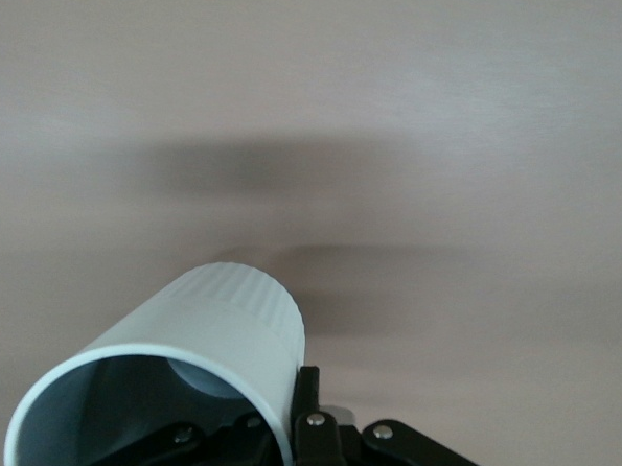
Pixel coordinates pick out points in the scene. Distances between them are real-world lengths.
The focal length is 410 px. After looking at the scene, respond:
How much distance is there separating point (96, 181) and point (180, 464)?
0.636 ft

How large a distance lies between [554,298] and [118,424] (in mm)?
229

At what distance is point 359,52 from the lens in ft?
0.69

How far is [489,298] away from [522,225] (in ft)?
0.15

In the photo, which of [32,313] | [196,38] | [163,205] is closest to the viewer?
[196,38]

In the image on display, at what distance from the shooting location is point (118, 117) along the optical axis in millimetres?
234

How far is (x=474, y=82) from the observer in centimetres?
20.6

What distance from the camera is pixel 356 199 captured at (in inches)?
8.96

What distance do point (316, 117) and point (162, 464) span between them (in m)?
0.17

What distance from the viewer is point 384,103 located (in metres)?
0.21

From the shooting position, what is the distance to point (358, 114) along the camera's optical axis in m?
0.22

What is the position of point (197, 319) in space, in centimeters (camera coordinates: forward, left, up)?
(12.7, 3.6, -2.7)

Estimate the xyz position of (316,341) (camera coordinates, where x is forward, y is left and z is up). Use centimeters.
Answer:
(25.1, -0.3, -6.7)

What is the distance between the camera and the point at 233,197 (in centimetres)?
23.7

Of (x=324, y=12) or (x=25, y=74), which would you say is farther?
(x=25, y=74)

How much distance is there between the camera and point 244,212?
238mm

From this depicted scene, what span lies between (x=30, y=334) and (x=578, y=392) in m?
0.36

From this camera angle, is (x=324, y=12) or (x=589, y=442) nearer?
(x=324, y=12)

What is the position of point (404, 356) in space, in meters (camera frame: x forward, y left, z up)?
(0.246, -0.057, -0.076)

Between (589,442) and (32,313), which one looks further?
(32,313)

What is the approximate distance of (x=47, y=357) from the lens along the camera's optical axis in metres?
0.28

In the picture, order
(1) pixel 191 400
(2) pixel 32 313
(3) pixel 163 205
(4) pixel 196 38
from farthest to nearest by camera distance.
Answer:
(2) pixel 32 313
(3) pixel 163 205
(4) pixel 196 38
(1) pixel 191 400

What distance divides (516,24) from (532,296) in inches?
5.71
